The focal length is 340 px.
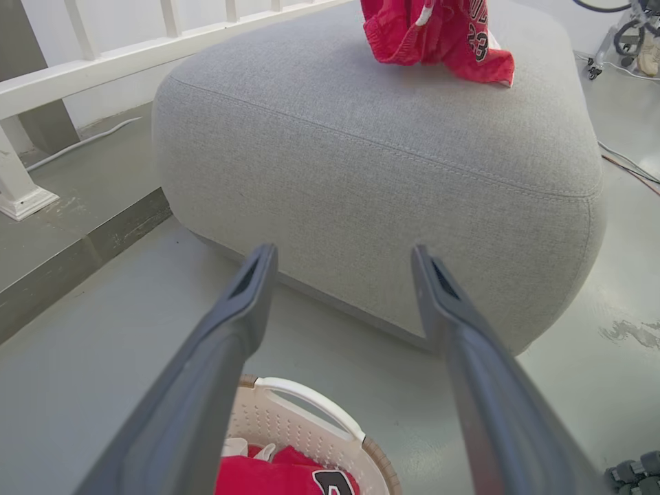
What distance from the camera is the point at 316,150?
32.6 cm

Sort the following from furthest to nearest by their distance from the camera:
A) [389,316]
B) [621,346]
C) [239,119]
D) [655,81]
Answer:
[655,81]
[621,346]
[389,316]
[239,119]

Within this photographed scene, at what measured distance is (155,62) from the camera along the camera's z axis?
2.083ft

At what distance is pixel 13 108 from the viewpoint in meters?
0.464

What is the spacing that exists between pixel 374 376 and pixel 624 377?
39.8cm

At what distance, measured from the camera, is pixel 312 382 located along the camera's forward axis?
0.466 metres

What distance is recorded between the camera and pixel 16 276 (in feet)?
1.466

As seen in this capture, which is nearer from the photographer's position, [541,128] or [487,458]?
[487,458]

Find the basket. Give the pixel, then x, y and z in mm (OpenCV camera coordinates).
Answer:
(304,420), at (-23, 162, 318)

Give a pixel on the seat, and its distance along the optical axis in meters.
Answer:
[373,158], 0.311 meters

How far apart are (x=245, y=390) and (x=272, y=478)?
0.334 feet

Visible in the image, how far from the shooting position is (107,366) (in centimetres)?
45.1

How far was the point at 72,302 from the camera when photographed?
0.508 metres

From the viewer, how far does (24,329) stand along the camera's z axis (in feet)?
1.539

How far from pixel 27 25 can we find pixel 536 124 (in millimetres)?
847

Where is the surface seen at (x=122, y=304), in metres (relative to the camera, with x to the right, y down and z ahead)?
(-0.319, 0.087, 0.517)

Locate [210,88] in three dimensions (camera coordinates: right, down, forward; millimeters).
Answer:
(-131, -175, 362)

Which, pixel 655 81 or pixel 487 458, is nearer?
pixel 487 458

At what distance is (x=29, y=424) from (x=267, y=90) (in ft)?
1.577
